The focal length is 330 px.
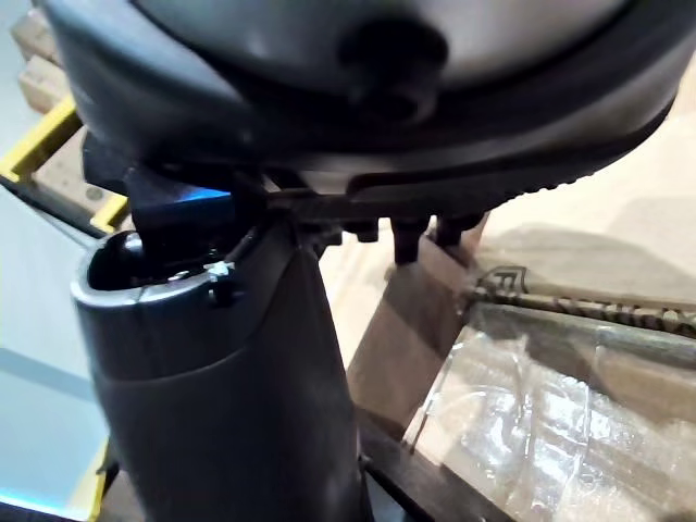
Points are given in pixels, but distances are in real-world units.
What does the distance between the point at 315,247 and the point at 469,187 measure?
3.7cm

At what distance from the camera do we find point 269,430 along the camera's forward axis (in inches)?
2.62

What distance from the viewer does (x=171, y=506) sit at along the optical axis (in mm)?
64

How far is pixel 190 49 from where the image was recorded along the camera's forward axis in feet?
0.166

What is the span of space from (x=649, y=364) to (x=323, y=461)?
10.6cm

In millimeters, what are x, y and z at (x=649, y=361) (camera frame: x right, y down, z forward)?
(95, 31, 105)

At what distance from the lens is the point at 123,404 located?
0.060 metres

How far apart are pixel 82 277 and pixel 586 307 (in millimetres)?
148

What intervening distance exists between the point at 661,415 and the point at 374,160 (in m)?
0.116

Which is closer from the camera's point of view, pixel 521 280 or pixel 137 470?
pixel 137 470

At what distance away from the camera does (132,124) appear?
5.7cm

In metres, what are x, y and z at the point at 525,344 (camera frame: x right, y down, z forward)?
(0.068, 0.031, 0.131)

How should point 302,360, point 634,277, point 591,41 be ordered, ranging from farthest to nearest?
1. point 634,277
2. point 302,360
3. point 591,41

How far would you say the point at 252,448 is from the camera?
0.065 meters

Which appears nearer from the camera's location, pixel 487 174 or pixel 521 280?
pixel 487 174

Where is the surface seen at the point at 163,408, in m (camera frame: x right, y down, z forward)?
(-0.035, 0.026, 0.060)

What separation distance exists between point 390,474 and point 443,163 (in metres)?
0.099

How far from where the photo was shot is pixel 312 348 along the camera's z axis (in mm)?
75

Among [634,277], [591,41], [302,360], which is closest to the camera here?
[591,41]

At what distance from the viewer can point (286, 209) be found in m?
0.069

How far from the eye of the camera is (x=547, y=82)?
52 mm

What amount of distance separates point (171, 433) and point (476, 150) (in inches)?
3.00

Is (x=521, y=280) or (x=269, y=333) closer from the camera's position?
(x=269, y=333)
